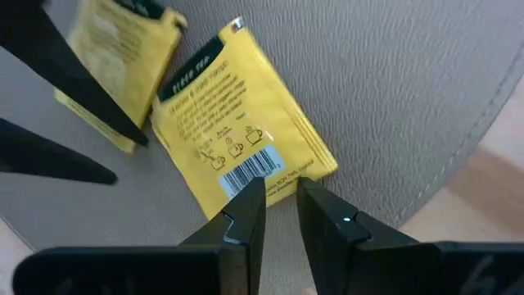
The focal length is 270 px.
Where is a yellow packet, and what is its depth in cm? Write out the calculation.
Location: (235, 132)
Opposite edges: (187, 63), (279, 200)
Span in the image = √((279 - 187)² + (200 - 63)²) = 165 px
True span ≈ 7.4 cm
Distance = focal length × true span / span in the image = 270 × 7.4 / 165 = 12.1 cm
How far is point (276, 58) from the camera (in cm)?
11.3
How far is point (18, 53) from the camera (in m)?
0.088
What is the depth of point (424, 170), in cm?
9.8
